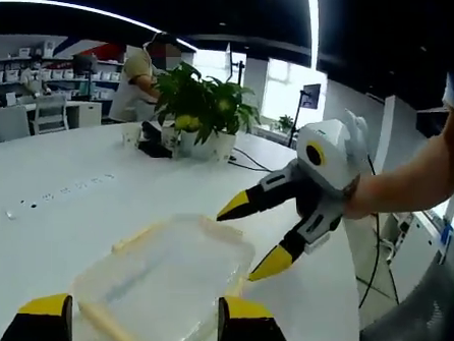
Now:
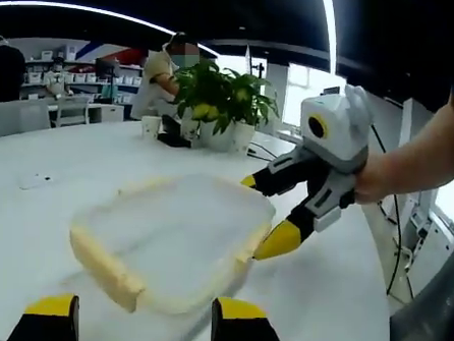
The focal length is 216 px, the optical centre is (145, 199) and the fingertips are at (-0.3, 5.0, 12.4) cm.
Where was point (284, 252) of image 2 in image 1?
[275, 273]
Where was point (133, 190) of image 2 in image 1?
[125, 243]
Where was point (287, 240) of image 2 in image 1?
[279, 265]
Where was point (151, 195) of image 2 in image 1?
[143, 248]
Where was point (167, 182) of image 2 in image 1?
[155, 229]
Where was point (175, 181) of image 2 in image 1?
[163, 227]
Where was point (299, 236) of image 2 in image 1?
[290, 260]
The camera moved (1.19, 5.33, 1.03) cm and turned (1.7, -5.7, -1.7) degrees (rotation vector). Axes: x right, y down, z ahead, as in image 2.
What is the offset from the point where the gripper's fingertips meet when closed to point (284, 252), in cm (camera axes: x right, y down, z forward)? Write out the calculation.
Match in image 1: (275, 273)
Lens distortion: too large to triangulate
Estimated depth ≈ 16.3 cm
Right of the camera ≈ 12.7 cm
Down from the camera ≈ 4.9 cm
From the fingertips = (right, down, depth) − fingertips = (12.7, 4.9, 16.3) − (-0.3, 5.0, 12.4) = (13.0, -0.1, 3.9) cm
Would closing now pinch that exact spot? no
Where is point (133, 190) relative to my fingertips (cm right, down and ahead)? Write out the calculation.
Match in image 1: (125, 243)
Lens distortion: small
Corrected for the turn = (125, 243) rotated by (-1.7, 5.7, 1.7) degrees = (145, 249)
Disparity in y = 249 − 190 = 59 px
Pixels from centre = 249 − 199 = 50 px
Depth = (focal length × move down − pixels from centre × move ahead) ÷ disparity = (216 × 5.33 − 50 × 1.03) ÷ 59 = (1151.28 − 51.5) ÷ 59 = 1099.78 ÷ 59 = 18.6 cm
Right of the camera = (x − centre x) × depth ÷ focal length = (133 − 145) × 18.6 ÷ 216 = -1.0 cm
Down from the camera = (y − centre y) × depth ÷ focal length = (190 − 199) × 18.6 ÷ 216 = -0.8 cm
From the fingertips = (right, down, depth) − fingertips = (-1.0, -0.8, 18.6) − (-0.3, 5.0, 12.4) = (-0.7, -5.8, 6.2) cm
Would closing now pinch that exact spot? no
